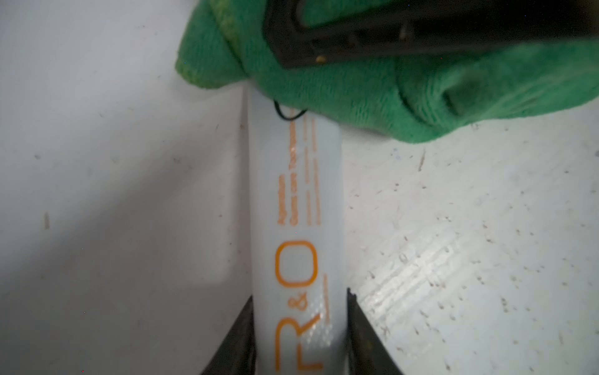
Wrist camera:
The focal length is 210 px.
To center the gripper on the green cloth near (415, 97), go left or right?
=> Right!
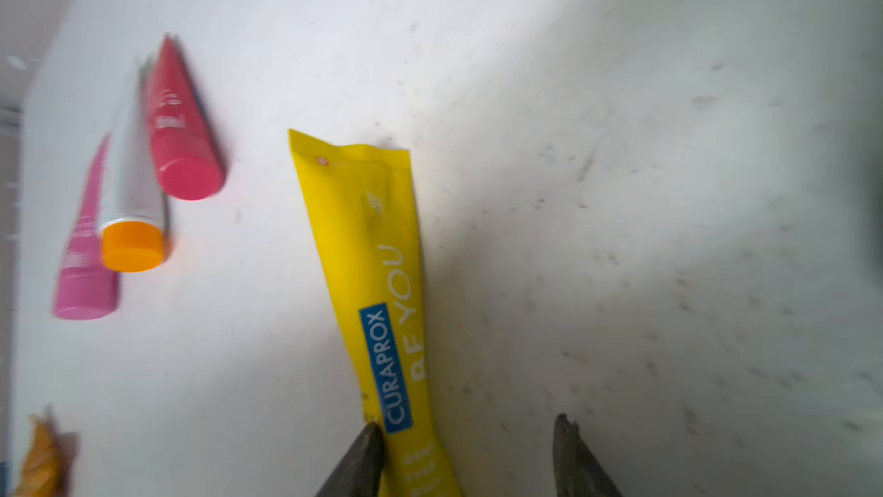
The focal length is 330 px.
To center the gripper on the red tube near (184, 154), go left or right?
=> Left!
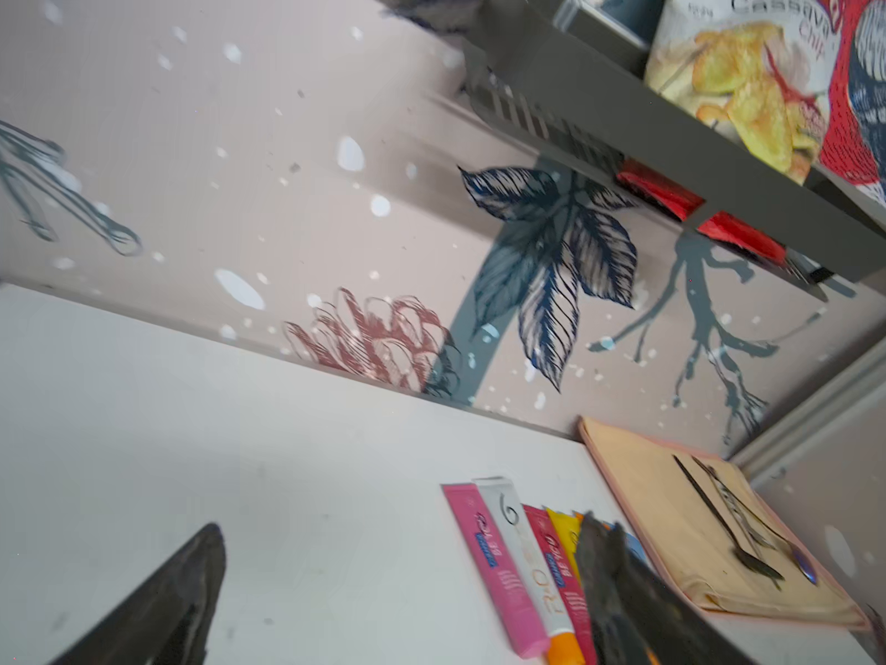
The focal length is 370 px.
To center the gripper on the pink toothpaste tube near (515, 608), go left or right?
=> Right!
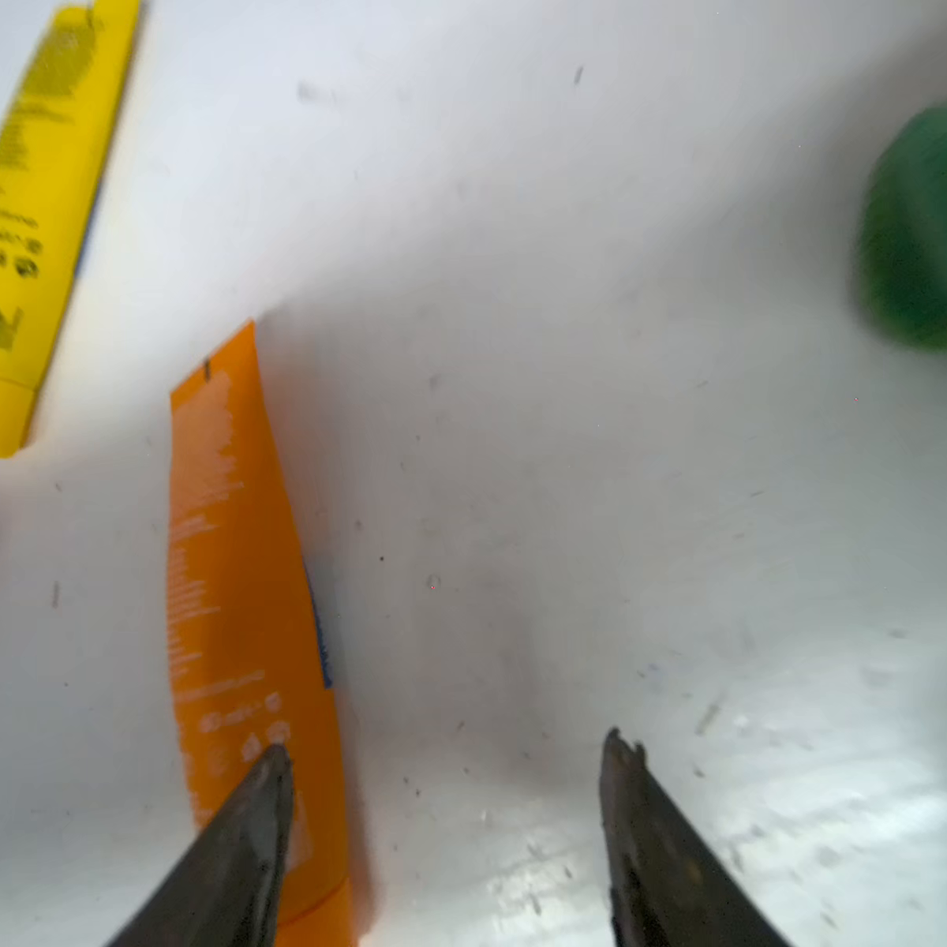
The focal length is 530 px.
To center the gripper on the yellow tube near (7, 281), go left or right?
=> Left!
